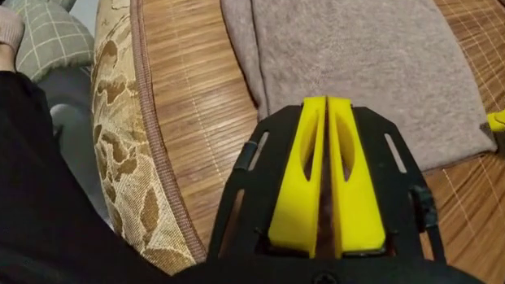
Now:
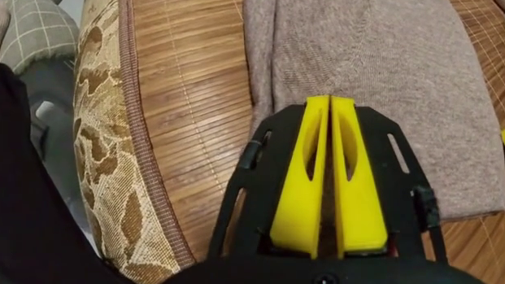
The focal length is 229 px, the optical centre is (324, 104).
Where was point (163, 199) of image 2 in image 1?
[176, 194]
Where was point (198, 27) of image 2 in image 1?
[204, 41]
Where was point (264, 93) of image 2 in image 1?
[262, 98]
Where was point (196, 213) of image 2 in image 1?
[204, 205]
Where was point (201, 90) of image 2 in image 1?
[209, 100]
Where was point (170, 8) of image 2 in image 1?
[178, 23]
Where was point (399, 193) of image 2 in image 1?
on the gripper
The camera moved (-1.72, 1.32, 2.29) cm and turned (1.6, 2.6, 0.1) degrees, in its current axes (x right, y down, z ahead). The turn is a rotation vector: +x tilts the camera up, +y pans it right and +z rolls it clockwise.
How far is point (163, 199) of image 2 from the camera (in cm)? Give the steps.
Same point in image 1: (176, 194)
Lens distortion: too large to triangulate
Depth by eye ≈ 12.9 cm
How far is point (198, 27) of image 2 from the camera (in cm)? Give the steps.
Same point in image 1: (204, 41)
Lens distortion: too large to triangulate
Depth by eye ≈ 19.4 cm
